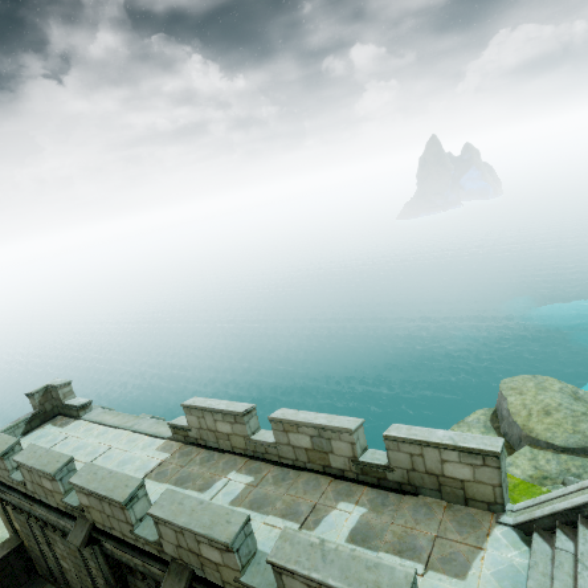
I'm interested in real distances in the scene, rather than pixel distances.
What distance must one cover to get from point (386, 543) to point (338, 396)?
57934mm

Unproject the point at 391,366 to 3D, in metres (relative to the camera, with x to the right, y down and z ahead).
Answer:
(17.14, 13.13, 75.32)

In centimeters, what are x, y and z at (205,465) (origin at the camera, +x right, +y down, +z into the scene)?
(-247, 483, 1163)

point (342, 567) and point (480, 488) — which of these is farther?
point (480, 488)

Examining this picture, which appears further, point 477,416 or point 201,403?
point 477,416

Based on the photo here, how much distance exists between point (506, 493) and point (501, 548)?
1156mm

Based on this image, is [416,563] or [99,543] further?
[99,543]

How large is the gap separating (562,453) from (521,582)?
9.88m

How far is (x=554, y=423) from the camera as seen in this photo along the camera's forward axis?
15.9 meters

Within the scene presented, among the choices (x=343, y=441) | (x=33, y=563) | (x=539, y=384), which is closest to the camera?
(x=343, y=441)

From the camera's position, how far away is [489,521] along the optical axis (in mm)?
8025

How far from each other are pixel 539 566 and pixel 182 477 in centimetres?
833

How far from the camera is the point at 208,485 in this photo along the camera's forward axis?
1072 centimetres

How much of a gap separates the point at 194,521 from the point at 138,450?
245 inches

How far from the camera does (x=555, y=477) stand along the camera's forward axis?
46.3ft

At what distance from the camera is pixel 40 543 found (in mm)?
13768

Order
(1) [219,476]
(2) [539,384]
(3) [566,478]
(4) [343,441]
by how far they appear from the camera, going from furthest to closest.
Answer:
1. (2) [539,384]
2. (3) [566,478]
3. (1) [219,476]
4. (4) [343,441]

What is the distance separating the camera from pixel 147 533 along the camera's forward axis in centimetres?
883

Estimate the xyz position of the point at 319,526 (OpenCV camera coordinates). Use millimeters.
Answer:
(527, 4884, 8742)

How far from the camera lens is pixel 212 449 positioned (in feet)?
40.1

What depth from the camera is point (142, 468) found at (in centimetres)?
1208

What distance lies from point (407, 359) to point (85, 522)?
237ft

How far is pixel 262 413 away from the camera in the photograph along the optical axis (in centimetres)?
6510
